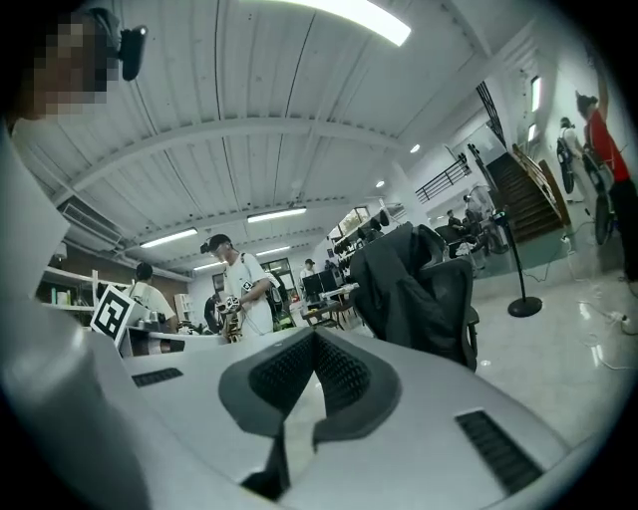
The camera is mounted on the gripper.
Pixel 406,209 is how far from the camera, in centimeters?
234.7 cm
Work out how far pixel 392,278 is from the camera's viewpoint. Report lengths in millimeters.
505 mm
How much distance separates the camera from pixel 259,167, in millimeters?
2039 mm
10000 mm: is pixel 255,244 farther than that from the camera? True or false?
false
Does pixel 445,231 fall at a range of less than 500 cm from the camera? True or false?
true
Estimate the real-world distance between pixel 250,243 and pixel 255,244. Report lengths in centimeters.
15.8 cm
